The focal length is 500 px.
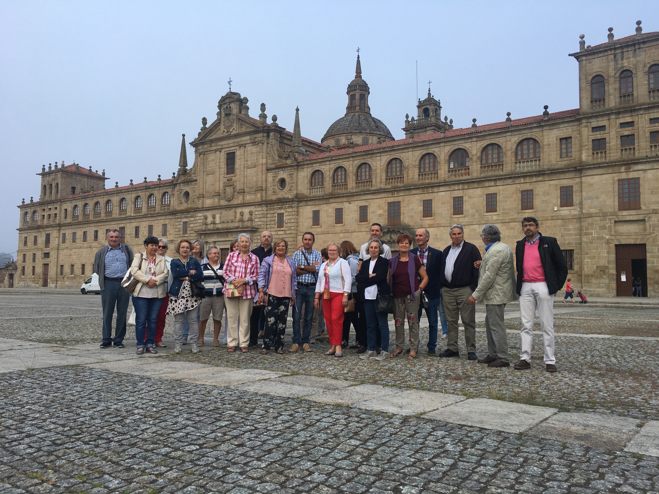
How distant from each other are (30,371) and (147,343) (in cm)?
210

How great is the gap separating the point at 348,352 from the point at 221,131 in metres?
40.1

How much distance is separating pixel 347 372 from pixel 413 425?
8.29 feet

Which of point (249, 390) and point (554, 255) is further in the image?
point (554, 255)

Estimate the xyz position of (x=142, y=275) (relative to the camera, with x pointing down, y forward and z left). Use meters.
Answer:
(0.48, 8.30, 3.12)

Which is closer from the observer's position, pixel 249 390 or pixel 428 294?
pixel 249 390

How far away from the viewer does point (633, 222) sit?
27.5m

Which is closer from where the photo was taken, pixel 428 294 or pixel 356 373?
pixel 356 373

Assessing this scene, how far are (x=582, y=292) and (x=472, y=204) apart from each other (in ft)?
28.1

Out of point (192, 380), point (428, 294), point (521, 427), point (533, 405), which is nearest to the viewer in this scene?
point (521, 427)

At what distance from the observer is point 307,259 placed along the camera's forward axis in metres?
8.90

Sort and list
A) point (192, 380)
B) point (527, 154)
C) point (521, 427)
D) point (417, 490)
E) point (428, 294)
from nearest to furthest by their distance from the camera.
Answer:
point (417, 490) → point (521, 427) → point (192, 380) → point (428, 294) → point (527, 154)

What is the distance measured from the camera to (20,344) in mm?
8609

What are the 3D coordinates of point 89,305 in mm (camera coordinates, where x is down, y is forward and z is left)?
(2561, 21641, 10440)

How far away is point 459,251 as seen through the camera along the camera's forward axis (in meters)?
7.85

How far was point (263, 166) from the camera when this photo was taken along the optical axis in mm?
42469

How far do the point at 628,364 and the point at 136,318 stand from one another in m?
7.57

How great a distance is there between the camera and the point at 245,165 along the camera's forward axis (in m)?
43.5

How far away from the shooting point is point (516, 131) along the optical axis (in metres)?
31.4

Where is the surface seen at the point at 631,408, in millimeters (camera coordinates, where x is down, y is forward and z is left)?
(1498, 4605, -2796)

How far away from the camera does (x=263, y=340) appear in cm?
948

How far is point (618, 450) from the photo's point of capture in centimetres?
339

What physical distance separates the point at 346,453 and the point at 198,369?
3765 millimetres
